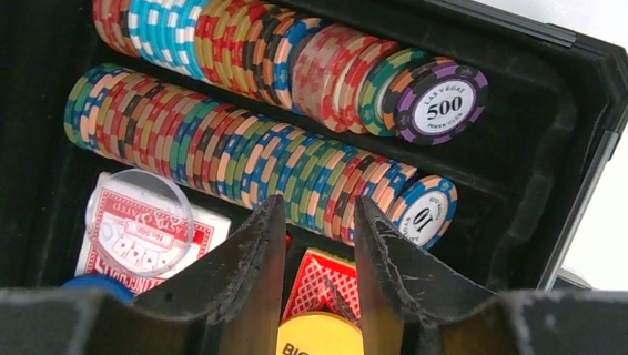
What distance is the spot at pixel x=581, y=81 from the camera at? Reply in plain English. The distance between the lens and the spot at pixel x=581, y=81 is 0.162 metres.
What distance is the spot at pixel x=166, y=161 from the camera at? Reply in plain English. The distance between the lens and the spot at pixel x=166, y=161 is 0.193 metres.
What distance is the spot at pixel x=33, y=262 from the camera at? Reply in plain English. The distance between the lens and the spot at pixel x=33, y=262 is 0.221 metres.
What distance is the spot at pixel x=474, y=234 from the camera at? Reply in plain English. The distance between the lens and the spot at pixel x=474, y=234 is 0.202 metres.
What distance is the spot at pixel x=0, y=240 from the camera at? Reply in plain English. The distance between the lens and the spot at pixel x=0, y=240 is 0.210 metres.
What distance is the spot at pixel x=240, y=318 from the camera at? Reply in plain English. The distance between the lens and the spot at pixel x=240, y=318 is 0.069 metres.
